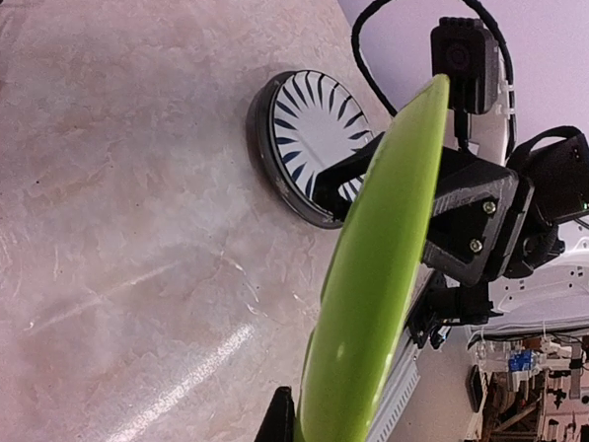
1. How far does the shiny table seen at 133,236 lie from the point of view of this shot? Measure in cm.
about 26.8cm
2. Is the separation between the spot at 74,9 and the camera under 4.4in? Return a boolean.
false
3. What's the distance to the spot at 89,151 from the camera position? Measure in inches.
about 9.8in
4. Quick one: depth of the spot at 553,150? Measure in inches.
about 7.9in
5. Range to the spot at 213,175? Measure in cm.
about 33.8cm
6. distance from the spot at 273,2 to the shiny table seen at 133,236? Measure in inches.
about 16.3in
